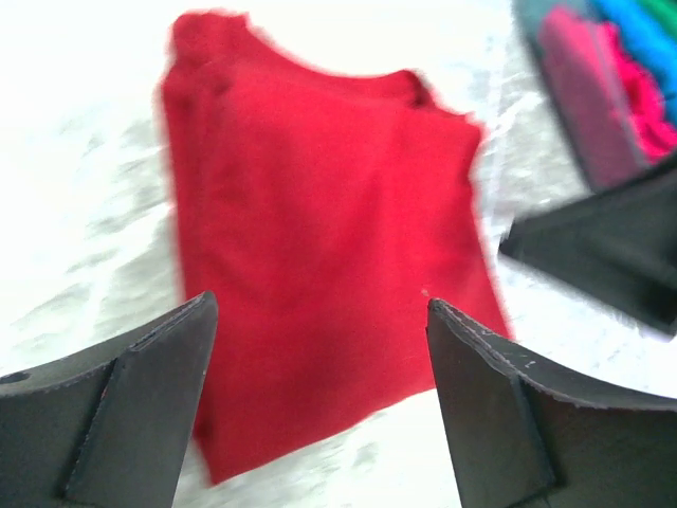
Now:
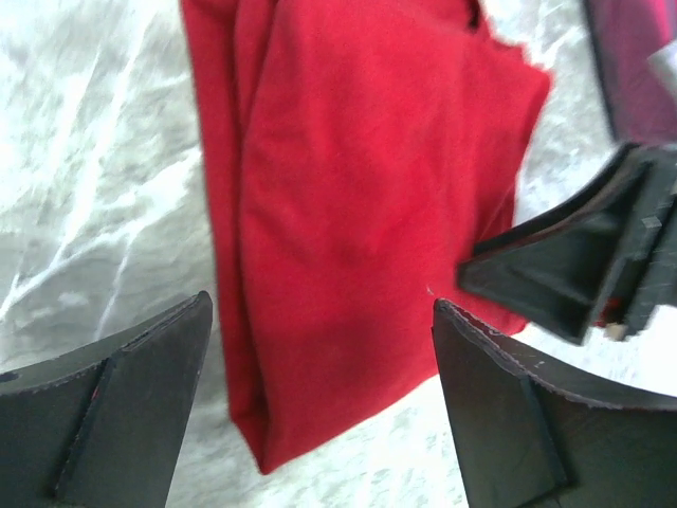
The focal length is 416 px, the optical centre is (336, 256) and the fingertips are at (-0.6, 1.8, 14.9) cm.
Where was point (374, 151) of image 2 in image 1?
[316, 206]
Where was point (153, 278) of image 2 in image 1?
[123, 309]
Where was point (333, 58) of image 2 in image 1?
[270, 130]
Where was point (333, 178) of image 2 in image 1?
[276, 225]
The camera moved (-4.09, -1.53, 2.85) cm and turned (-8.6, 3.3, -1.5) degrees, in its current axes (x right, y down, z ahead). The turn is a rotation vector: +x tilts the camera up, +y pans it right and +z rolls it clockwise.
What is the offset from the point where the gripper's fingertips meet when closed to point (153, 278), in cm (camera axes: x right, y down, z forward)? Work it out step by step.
Match in image 1: (123, 309)
Lens distortion: small
Without the rotation = (123, 309) rotated by (8.6, -3.3, 1.5) degrees = (93, 241)
Parallax in x = 93 - 153 = -60 px
Pixels from centre = 93 - 336 = -243 px
Depth = (focal length * move right - pixels from centre * move ahead) / parallax = (416 * (-4.09) - (-243) * 2.85) / (-60) = (-1701.44 - (-692.55)) / (-60) = -1008.89 / (-60) = 16.8 cm
Right of the camera = (x - centre x) * depth / focal length = (153 - 336) * 16.8 / 416 = -7.4 cm
Down from the camera = (y - centre y) * depth / focal length = (278 - 256) * 16.8 / 416 = 0.9 cm
Offset = (right, down, depth) - fingertips = (-7.4, 0.9, 16.8) - (-0.6, 1.8, 14.9) = (-6.8, -0.9, 1.9) cm
Between the fingers? no
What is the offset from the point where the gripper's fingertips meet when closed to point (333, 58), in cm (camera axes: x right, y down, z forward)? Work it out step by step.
Match in image 1: (270, 130)
Lens distortion: small
Without the rotation = (270, 130) rotated by (8.6, -3.3, 1.5) degrees = (245, 54)
Parallax in x = 245 - 333 = -88 px
Pixels from centre = 245 - 336 = -91 px
Depth = (focal length * move right - pixels from centre * move ahead) / parallax = (416 * (-4.09) - (-91) * 2.85) / (-88) = (-1701.44 - (-259.35)) / (-88) = -1442.09 / (-88) = 16.4 cm
Right of the camera = (x - centre x) * depth / focal length = (333 - 336) * 16.4 / 416 = -0.1 cm
Down from the camera = (y - centre y) * depth / focal length = (58 - 256) * 16.4 / 416 = -7.8 cm
Offset = (right, down, depth) - fingertips = (-0.1, -7.8, 16.4) - (-0.6, 1.8, 14.9) = (0.5, -9.6, 1.5) cm
Between the fingers? no
